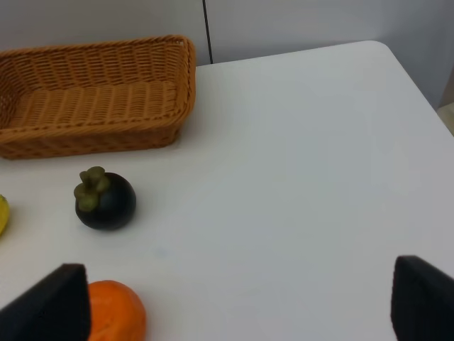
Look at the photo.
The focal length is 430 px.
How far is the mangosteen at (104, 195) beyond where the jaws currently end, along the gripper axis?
Roughly 303 millimeters.
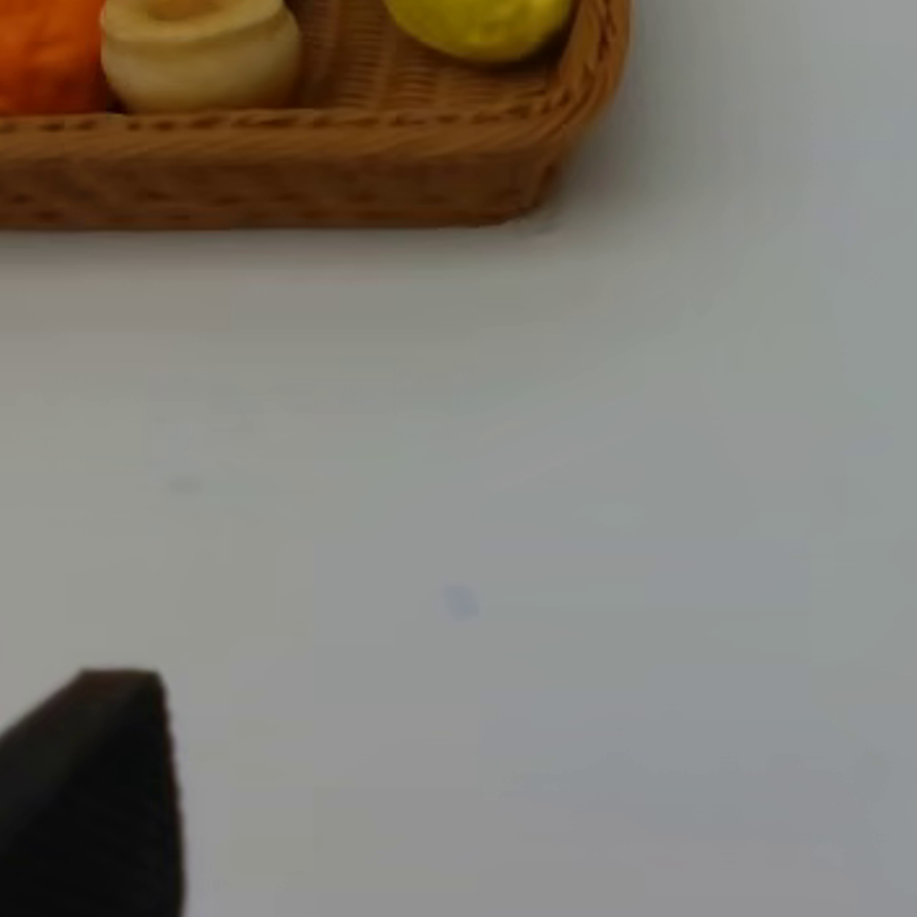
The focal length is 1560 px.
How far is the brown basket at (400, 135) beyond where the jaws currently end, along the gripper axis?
Roughly 393 millimeters.
